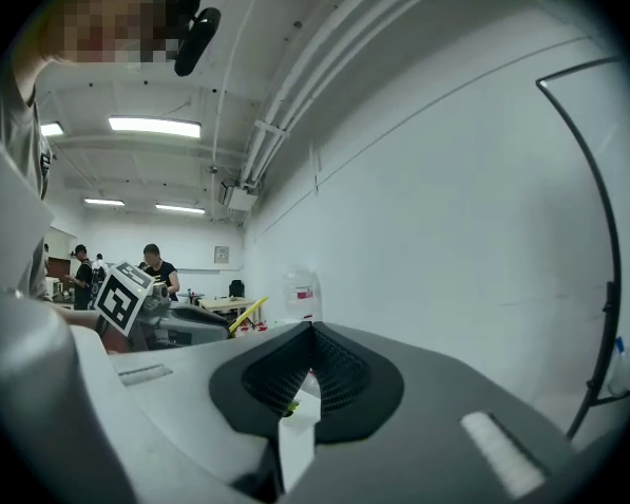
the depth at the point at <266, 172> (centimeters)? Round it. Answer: 309 centimeters
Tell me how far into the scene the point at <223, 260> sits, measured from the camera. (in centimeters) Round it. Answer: 485 centimeters
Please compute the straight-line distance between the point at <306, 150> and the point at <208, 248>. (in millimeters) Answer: 4511 millimeters
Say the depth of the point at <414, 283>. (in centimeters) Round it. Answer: 73 centimeters
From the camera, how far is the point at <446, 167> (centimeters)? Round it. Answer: 57 centimeters
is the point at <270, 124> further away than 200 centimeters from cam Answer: no
